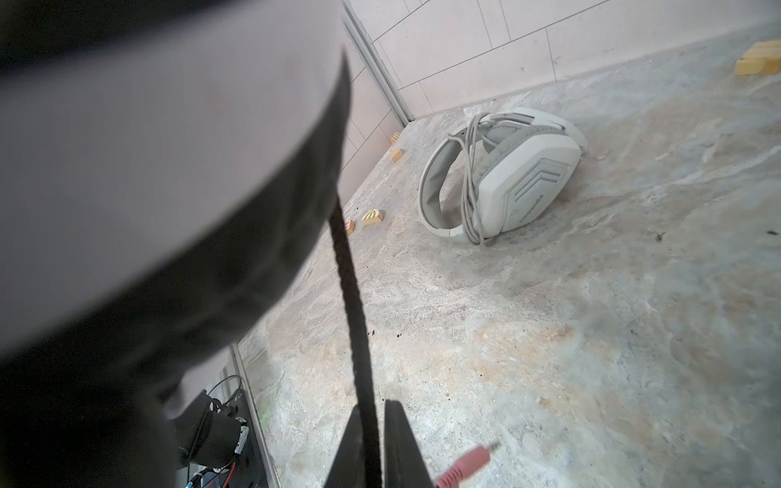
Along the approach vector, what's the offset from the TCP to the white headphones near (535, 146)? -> 22.1 centimetres
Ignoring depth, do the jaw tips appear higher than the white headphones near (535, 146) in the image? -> no
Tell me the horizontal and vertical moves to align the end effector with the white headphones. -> 15.8 centimetres to the right and 6.2 centimetres up
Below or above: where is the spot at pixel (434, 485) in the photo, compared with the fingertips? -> below
